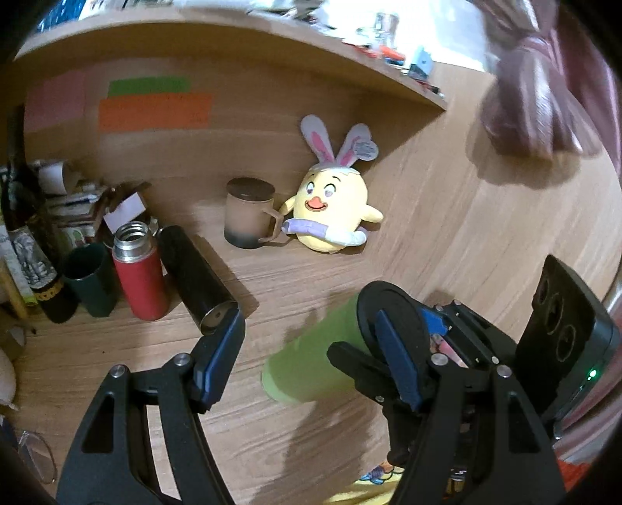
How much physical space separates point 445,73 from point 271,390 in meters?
0.55

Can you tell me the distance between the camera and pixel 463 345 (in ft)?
0.47

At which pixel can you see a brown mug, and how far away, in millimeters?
[248,217], 410 millimeters

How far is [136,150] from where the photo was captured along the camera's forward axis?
299mm

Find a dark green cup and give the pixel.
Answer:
(91, 283)

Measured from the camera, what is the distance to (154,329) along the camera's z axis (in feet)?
0.85

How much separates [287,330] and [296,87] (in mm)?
432

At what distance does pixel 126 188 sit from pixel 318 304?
37.7 cm

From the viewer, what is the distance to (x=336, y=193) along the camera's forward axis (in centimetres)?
43.3

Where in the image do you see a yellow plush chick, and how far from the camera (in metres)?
[330, 213], 0.437 metres

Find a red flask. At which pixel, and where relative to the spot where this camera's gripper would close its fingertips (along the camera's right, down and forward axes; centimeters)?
(140,272), offset (-19.3, -1.3, 8.8)

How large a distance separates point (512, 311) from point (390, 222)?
296mm

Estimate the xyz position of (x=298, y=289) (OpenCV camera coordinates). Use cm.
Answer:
(-2.2, 6.2, 40.6)

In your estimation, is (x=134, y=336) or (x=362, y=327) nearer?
(x=362, y=327)

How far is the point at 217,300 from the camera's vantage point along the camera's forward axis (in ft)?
0.86

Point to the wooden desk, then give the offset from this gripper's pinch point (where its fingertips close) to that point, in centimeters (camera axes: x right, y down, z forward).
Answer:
[133,344], offset (-23.0, 8.4, 9.8)

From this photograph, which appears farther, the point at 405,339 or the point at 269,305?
the point at 269,305

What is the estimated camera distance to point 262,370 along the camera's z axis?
0.869 ft

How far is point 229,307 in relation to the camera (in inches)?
11.08

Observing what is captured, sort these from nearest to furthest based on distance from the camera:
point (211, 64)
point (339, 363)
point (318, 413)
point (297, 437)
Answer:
1. point (339, 363)
2. point (297, 437)
3. point (318, 413)
4. point (211, 64)

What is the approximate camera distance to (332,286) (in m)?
0.43

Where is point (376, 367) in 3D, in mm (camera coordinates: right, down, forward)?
(32, 57, 107)
